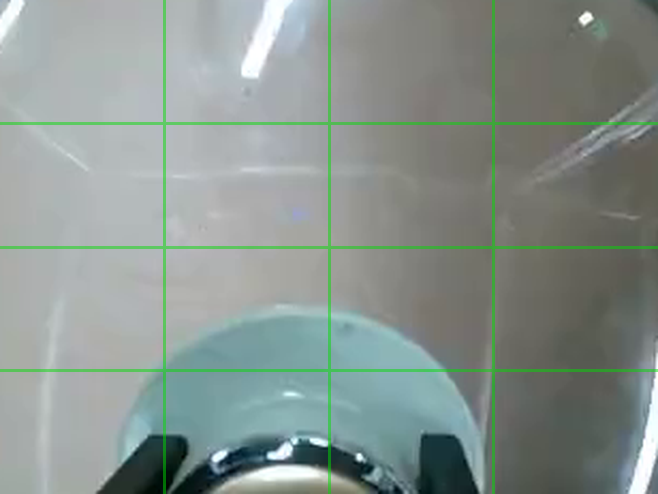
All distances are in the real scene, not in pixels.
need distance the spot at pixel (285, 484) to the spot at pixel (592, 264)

Approximately 0.259 m.

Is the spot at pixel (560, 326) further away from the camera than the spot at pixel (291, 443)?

Yes.

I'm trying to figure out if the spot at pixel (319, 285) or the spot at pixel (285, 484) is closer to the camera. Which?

The spot at pixel (285, 484).

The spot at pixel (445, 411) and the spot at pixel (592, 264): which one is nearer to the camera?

The spot at pixel (445, 411).

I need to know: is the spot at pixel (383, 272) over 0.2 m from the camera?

Yes.

